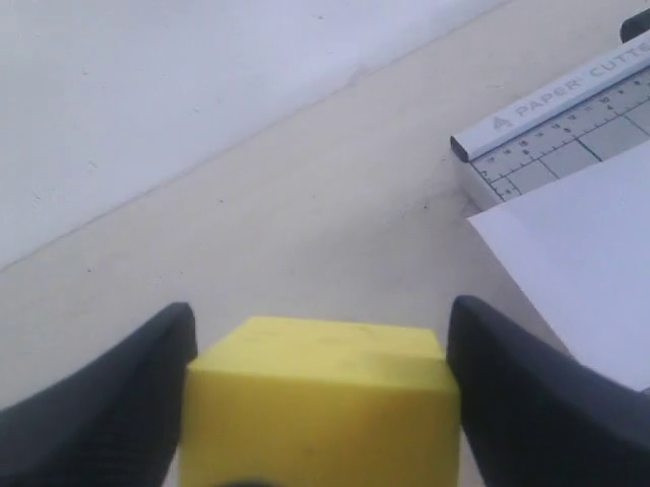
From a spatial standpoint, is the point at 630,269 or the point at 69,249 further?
the point at 69,249

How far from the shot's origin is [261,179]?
1.332ft

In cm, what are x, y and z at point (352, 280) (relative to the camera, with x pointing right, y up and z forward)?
(1.9, -3.8, 32.2)

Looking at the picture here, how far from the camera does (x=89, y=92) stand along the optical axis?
14.41 inches

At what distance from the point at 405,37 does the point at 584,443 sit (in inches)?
15.78

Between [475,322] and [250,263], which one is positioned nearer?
[475,322]

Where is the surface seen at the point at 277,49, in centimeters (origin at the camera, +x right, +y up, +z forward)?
(-3.5, 13.5, 39.2)

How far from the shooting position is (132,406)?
0.089 m

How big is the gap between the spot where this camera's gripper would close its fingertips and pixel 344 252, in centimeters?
21.7

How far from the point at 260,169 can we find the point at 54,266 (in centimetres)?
19.8

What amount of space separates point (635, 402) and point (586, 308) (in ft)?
0.553

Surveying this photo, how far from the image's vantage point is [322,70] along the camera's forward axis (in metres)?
0.420

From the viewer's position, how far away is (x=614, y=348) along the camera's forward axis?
0.217 meters

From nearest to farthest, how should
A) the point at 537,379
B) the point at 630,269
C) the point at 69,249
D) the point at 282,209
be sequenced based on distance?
the point at 537,379, the point at 630,269, the point at 282,209, the point at 69,249

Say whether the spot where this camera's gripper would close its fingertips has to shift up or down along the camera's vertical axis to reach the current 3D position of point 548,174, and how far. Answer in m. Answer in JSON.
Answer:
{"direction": "up", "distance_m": 0.058}

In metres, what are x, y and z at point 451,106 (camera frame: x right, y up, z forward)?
(0.097, 0.087, 0.380)

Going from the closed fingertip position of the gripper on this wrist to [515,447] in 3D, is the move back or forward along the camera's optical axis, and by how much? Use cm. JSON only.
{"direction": "back", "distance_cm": 2.9}

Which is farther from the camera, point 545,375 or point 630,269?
point 630,269

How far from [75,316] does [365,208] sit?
0.239m

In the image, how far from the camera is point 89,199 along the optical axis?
0.437 metres

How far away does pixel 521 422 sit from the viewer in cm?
8.9

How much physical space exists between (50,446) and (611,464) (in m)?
0.076

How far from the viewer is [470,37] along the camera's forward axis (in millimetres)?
417

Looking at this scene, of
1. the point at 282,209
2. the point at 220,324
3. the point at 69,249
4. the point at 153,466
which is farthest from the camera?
the point at 69,249

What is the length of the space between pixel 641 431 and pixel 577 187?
0.224 m

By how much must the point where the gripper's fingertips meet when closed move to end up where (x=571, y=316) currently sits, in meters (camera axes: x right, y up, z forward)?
(0.112, -0.012, 0.111)

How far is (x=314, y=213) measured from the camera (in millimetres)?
365
